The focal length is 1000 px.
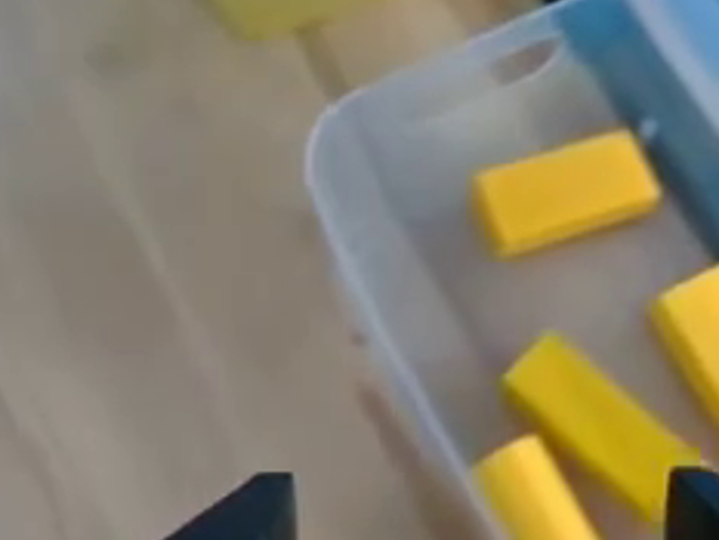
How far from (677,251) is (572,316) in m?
0.048

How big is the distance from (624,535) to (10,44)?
0.951ft

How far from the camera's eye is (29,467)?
32.8 centimetres

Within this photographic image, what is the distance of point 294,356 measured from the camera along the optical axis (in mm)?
347

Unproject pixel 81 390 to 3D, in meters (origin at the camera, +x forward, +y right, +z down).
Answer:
(0.339, -0.093, 0.041)

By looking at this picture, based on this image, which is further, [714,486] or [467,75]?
[467,75]

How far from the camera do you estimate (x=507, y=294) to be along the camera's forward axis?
1.172 ft

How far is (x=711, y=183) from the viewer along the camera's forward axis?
14.29 inches

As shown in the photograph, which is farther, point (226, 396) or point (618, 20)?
point (618, 20)

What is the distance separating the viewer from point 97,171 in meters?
0.373

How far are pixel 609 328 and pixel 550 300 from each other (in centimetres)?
2.3

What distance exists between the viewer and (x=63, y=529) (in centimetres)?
32.1

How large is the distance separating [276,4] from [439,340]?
0.142m

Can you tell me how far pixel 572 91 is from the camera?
39.1cm

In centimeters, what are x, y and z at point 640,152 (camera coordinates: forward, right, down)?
(36.9, 10.4, -4.3)

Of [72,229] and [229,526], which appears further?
[72,229]

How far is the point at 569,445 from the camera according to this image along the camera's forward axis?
1.050 feet
